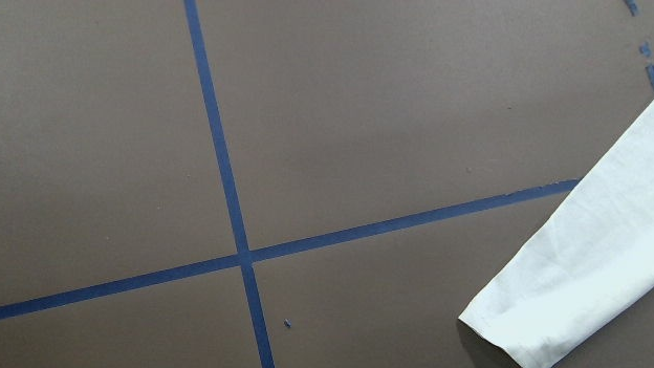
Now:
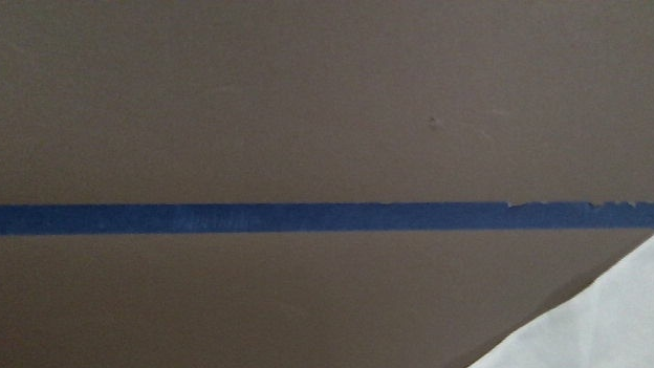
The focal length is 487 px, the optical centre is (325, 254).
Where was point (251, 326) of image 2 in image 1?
[417, 263]
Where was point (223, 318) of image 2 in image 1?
[406, 262]
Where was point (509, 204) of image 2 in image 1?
[506, 194]
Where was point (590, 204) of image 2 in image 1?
[540, 187]
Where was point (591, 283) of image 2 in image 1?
[549, 218]
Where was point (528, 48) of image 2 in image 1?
[496, 133]
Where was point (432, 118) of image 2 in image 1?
[466, 168]
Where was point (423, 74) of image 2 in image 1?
[459, 153]
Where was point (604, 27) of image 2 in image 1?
[524, 118]
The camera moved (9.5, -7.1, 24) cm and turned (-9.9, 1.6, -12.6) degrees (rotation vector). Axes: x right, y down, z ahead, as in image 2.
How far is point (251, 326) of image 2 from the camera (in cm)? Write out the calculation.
Match in image 1: (417, 263)
Lens distortion: small
Corrected for the turn = (417, 263) rotated by (9.9, -1.6, 12.6) degrees = (409, 198)
Shift in x = 409 - 251 = 158 px
Pixels from centre = 409 - 325 = 84 px
Depth = (focal length * move right - pixels from centre * move ahead) / shift = (487 * 9.5 - 84 * 24) / 158 = (4626.5 - 2016) / 158 = 2610.5 / 158 = 16.5 cm
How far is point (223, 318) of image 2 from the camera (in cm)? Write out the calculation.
Match in image 1: (406, 262)
Lens distortion: small
Corrected for the turn = (406, 262) rotated by (9.9, -1.6, 12.6) degrees = (398, 194)
Shift in x = 398 - 223 = 175 px
Pixels from centre = 398 - 325 = 73 px
Depth = (focal length * move right - pixels from centre * move ahead) / shift = (487 * 9.5 - 73 * 24) / 175 = (4626.5 - 1752) / 175 = 2874.5 / 175 = 16.4 cm
